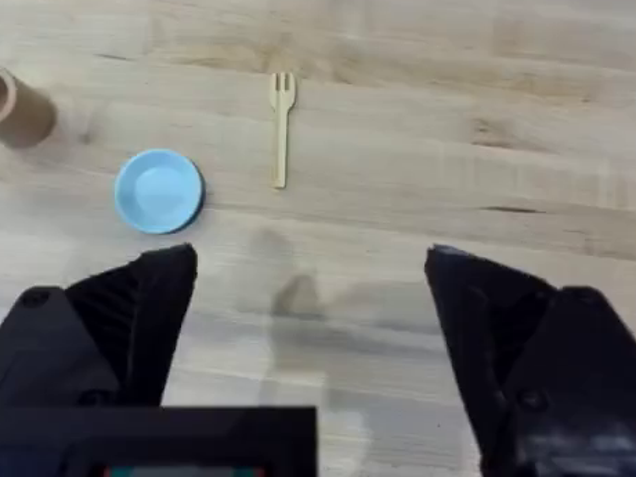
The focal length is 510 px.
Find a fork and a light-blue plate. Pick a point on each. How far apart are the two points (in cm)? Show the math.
Fork: at (282, 89), depth: about 47.9 cm
Light-blue plate: at (159, 181), depth: about 46.5 cm
Difference across the image: about 14.3 cm
Depth difference = 47.9 - 46.5 = 1.4 cm
Straight-line distance = sqrt(difference across the image^2 + depth difference^2) = sqrt(14.3^2 + 1.4^2) = 14.4 cm
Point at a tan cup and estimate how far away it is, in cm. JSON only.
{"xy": [0, 108], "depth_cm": 46.2}
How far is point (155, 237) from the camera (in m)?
0.46
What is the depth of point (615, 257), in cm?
45.6
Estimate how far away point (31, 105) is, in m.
0.45
